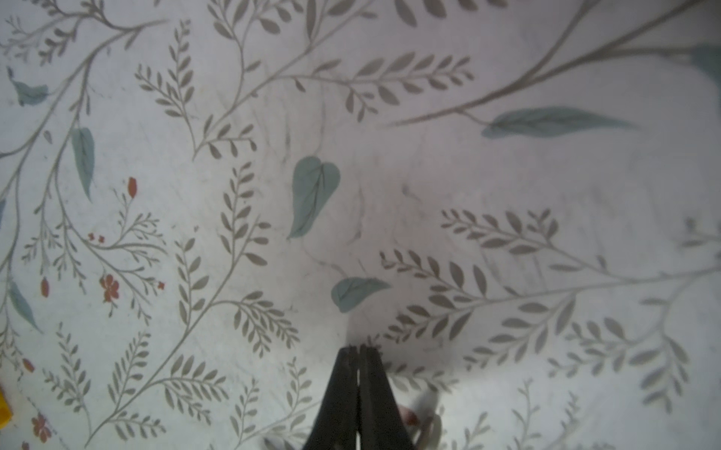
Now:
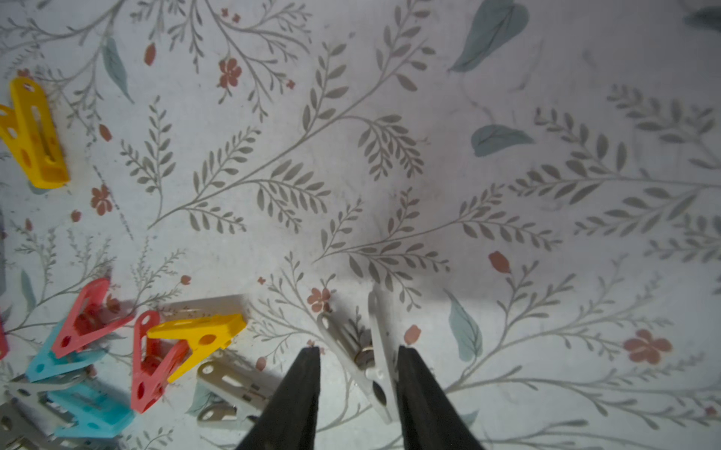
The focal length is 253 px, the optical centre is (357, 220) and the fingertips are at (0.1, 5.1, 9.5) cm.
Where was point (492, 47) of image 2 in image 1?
[318, 207]
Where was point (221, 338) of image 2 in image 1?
out of view
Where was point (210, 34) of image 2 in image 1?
[85, 258]
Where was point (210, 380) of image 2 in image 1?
out of view
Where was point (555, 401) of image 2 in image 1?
out of view
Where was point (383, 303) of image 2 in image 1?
out of view
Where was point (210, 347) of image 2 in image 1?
out of view
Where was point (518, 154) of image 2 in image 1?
[380, 301]
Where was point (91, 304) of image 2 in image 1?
out of view
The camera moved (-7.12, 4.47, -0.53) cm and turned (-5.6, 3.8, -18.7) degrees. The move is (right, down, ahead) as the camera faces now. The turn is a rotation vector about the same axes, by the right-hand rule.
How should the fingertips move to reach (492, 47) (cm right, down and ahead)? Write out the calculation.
Same point in image 1: (318, 207)
Lens distortion: small
With the camera's turn undone = (318, 207) rotated by (5.6, -3.8, 18.7) degrees = (311, 167)
Disparity in x = 311 − 492 = -181 px
Pixels from centre = 311 − 357 = -46 px
Depth = (focal length × move right − pixels from centre × move ahead) / disparity = (253 × (-7.12) − (-46) × (-0.53)) / (-181) = (-1801.36 − 24.38) / (-181) = -1825.74 / (-181) = 10.1 cm
Right of the camera ≈ 5.4 cm
Down from the camera ≈ -6.5 cm
Offset = (right, down, depth) − fingertips = (5.4, -6.5, 10.1) − (0.1, 5.1, 9.5) = (5.3, -11.6, 0.6) cm
Between the fingers? no
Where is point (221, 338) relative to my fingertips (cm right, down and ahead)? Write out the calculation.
Same point in image 1: out of view, so can't triangulate
Estimated depth ≈ 12.8 cm
Right of the camera ≈ -6.9 cm
Down from the camera ≈ 5.6 cm
Offset = (right, down, depth) − fingertips = (-6.9, 5.6, 12.8) − (0.1, 5.1, 9.5) = (-7.0, 0.5, 3.3) cm
Between the fingers? no
